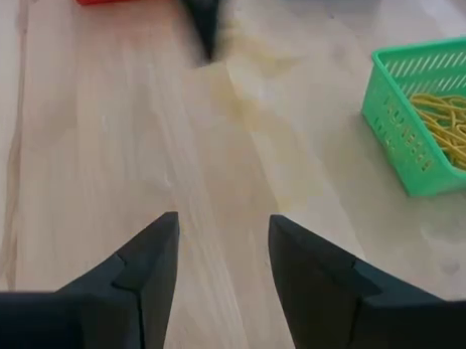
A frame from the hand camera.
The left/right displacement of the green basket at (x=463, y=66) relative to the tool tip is 211mm right.
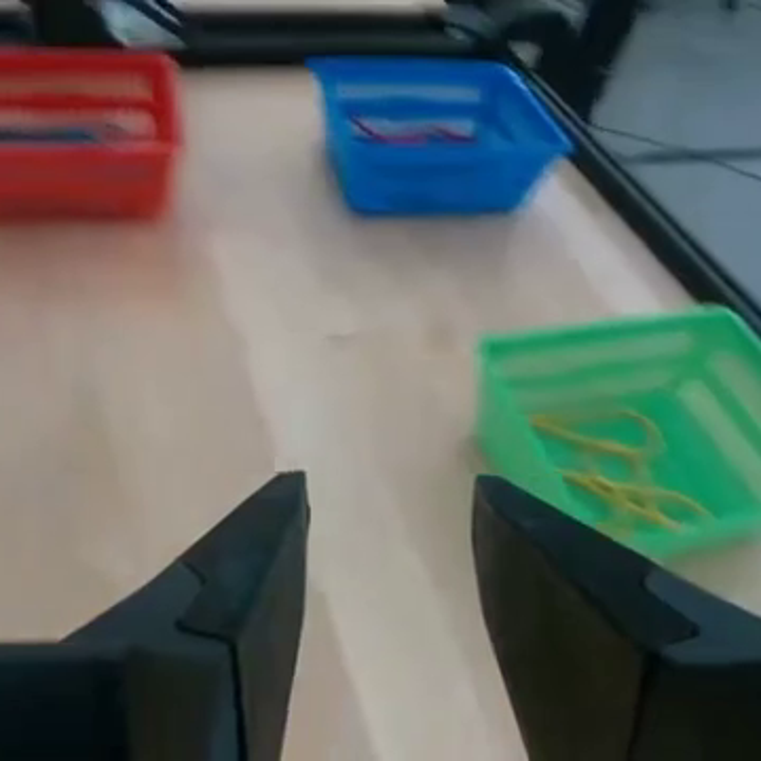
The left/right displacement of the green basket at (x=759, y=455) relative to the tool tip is 204mm right.
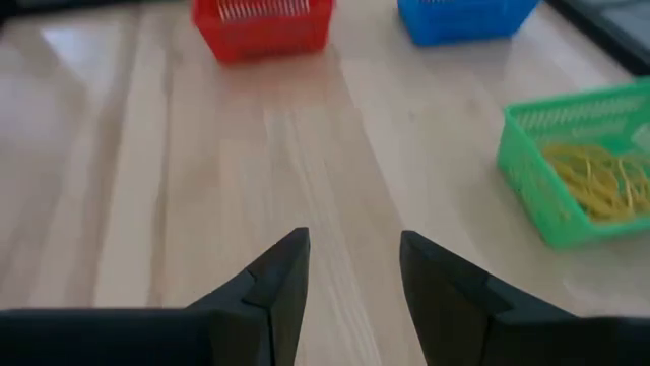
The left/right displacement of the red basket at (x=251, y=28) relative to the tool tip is 89mm left.
